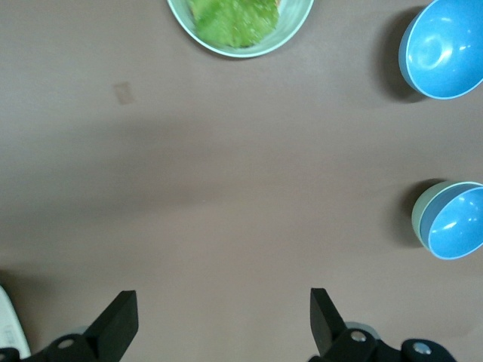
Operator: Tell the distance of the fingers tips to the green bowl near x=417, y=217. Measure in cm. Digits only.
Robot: 43.7
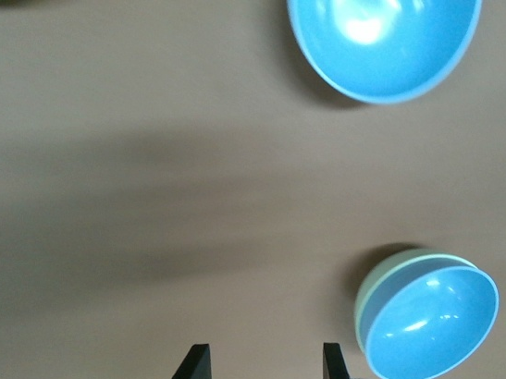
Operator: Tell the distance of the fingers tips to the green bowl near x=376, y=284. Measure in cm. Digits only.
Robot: 18.2
